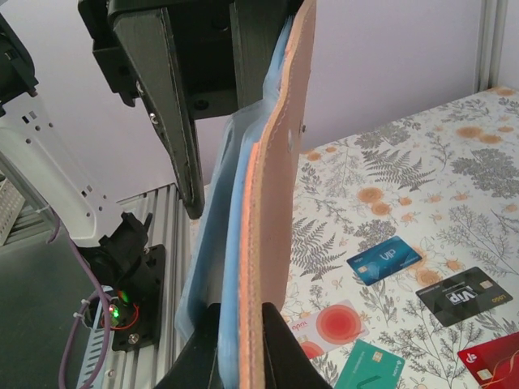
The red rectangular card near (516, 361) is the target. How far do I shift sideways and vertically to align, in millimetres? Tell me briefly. Just 267 millimetres right and 220 millimetres down.
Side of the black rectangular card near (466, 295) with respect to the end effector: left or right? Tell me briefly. Looks like right.
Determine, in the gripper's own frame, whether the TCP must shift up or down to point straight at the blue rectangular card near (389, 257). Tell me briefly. Move the gripper down.
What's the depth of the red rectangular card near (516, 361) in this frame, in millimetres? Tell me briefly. The red rectangular card near (516, 361) sits about 340 millimetres away.
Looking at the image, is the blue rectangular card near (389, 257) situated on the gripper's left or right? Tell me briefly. I'm going with right.
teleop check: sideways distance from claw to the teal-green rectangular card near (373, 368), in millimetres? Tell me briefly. 138 millimetres right.
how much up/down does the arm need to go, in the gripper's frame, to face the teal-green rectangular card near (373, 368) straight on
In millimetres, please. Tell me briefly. Offset is 257 millimetres down.
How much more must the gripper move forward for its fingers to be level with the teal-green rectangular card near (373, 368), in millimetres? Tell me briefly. That'd be 192 millimetres.
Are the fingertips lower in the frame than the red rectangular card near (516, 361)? No.
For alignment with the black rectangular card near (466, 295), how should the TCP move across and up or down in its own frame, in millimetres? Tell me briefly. Move 258 millimetres right and 206 millimetres down.
